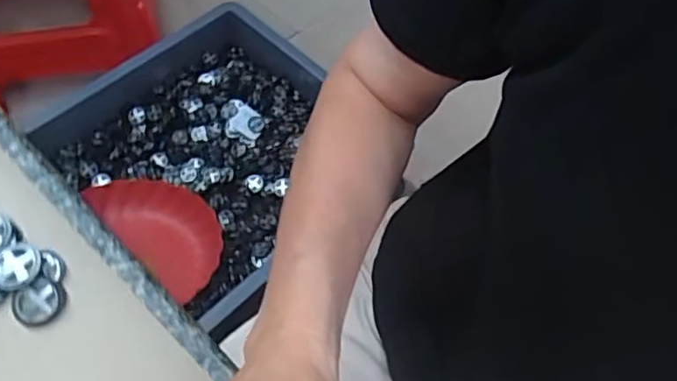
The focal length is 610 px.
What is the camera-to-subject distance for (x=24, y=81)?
1259 mm

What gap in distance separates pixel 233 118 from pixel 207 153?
67 millimetres

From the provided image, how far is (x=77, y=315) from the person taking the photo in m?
0.359

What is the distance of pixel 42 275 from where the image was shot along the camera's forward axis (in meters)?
0.360

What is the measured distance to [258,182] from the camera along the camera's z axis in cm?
89.0

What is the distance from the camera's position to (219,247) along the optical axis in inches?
34.46

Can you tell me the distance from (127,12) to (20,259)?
97.5cm

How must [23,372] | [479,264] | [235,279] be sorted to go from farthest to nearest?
[235,279] → [479,264] → [23,372]

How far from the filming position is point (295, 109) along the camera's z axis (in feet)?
3.175

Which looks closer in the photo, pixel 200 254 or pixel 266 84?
pixel 200 254

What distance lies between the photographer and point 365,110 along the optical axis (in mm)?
370

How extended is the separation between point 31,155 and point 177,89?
0.572 m

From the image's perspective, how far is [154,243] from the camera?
2.884 feet

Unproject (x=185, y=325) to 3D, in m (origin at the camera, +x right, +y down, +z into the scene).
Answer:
(-0.088, 0.078, 0.359)

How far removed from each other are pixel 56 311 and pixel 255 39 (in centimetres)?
72.6

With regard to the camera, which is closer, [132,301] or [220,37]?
[132,301]

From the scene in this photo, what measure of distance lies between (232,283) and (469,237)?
49.3 cm

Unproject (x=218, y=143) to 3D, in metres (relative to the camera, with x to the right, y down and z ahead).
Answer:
(-0.183, -0.073, 0.943)

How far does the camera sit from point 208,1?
159.6 cm

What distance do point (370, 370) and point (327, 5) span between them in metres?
1.388

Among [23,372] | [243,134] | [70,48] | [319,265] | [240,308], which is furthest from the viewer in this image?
[70,48]

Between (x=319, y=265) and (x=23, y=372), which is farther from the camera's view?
(x=23, y=372)

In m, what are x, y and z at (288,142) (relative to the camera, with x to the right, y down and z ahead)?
(-0.075, -0.073, 0.925)
